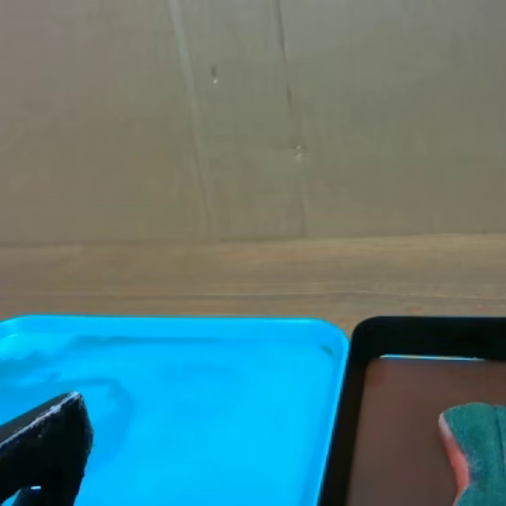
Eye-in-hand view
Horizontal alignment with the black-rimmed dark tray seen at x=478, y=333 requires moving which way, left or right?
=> right
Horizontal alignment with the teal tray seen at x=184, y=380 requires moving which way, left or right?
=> left
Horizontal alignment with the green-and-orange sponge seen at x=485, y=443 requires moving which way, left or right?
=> right
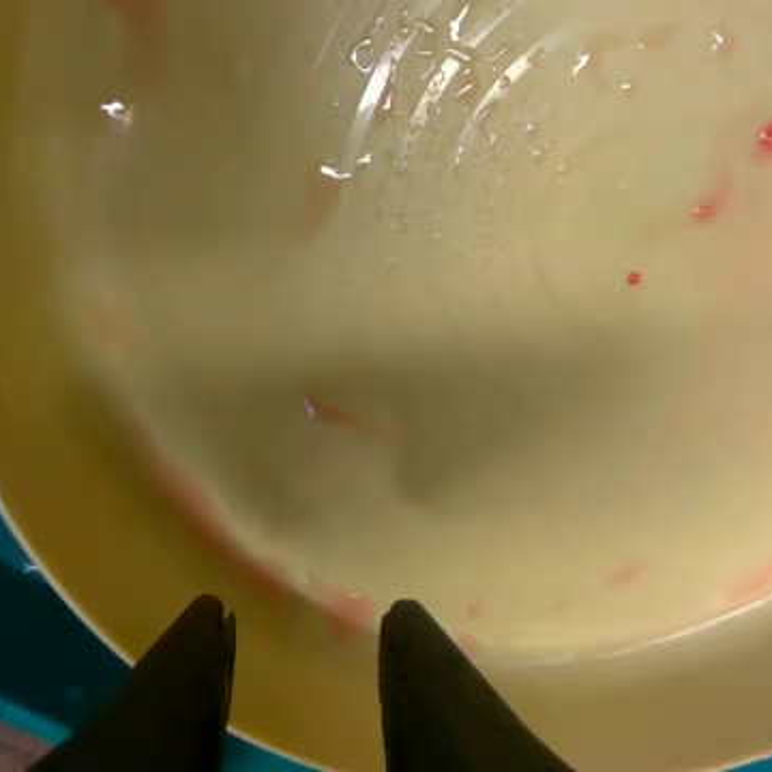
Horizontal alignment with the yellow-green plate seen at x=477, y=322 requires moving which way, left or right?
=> right
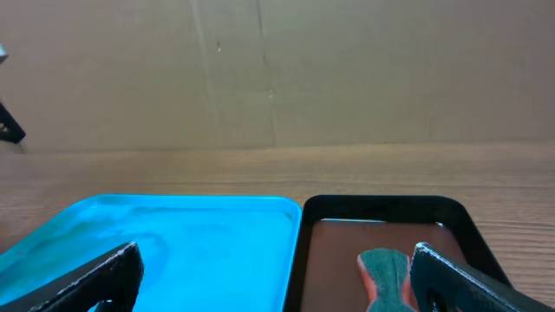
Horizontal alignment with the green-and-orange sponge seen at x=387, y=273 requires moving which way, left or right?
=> right
